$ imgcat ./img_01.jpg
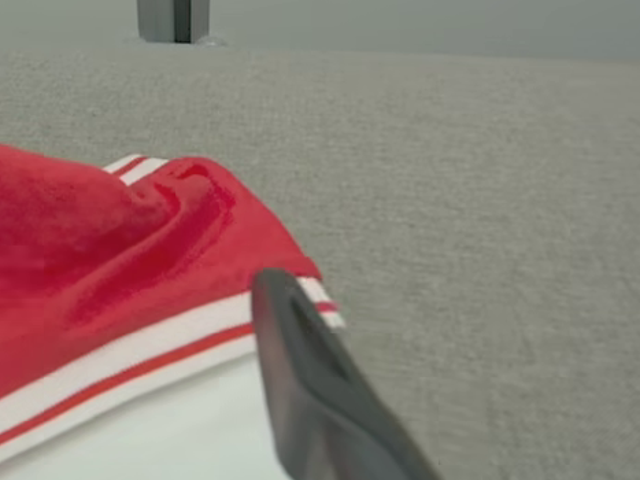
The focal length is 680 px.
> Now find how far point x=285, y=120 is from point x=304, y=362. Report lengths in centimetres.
about 21.3cm
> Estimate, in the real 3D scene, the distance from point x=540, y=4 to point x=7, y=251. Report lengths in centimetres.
about 59.7cm
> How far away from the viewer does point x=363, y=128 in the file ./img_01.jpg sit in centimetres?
about 29.1cm
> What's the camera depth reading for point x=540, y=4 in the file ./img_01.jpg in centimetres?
about 66.1cm
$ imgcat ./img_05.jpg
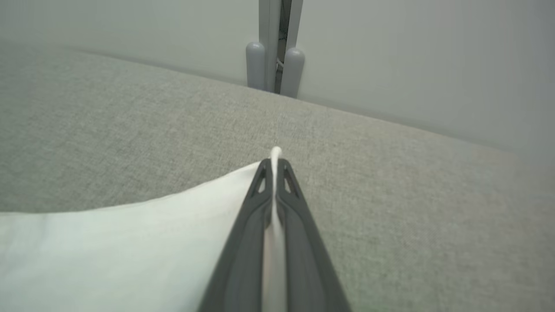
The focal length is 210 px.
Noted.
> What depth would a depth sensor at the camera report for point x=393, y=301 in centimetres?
about 9.4cm
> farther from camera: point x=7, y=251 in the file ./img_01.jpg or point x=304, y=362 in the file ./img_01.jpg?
point x=7, y=251 in the file ./img_01.jpg
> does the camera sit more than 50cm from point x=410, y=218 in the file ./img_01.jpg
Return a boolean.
false
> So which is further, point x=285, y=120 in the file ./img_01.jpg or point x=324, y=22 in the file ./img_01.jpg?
point x=324, y=22 in the file ./img_01.jpg
